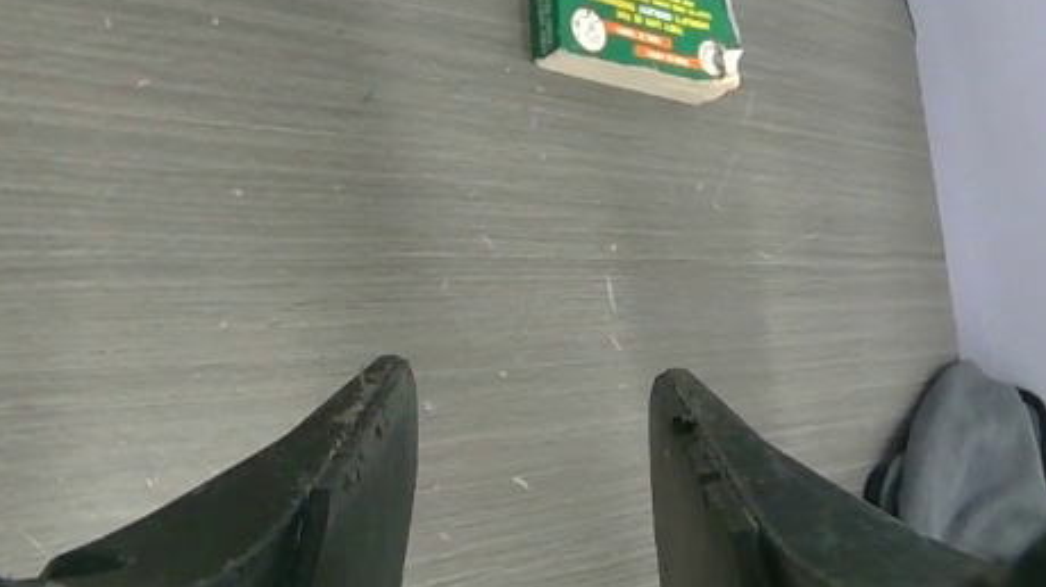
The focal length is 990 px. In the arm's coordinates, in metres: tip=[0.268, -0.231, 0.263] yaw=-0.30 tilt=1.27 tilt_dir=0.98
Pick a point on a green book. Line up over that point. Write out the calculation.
Green book: pixel (635, 30)
Where the gripper would land: (40, 476)
Error right in the picture ≈ 0.253 m
Error up in the picture ≈ 0.244 m
Picture right, in the arm's axes = (cos(yaw), sin(yaw)) = (cos(-0.30), sin(-0.30)) = (0.955, -0.296)
Picture up, in the arm's axes = (-sin(yaw), cos(yaw)) = (0.296, 0.955)
Move = error right * picture right + error up * picture up = 0.253 * (0.955, -0.296) + 0.244 * (0.296, 0.955) = (0.314, 0.158) m
New position = tip + move = (0.268, -0.231) + (0.314, 0.158) = (0.582, -0.073) m
Distance to move = sqrt(0.314^2 + 0.158^2) = 0.352 m
Already lined up (within 0.02 m)? 0.352 >= 0.02, so no
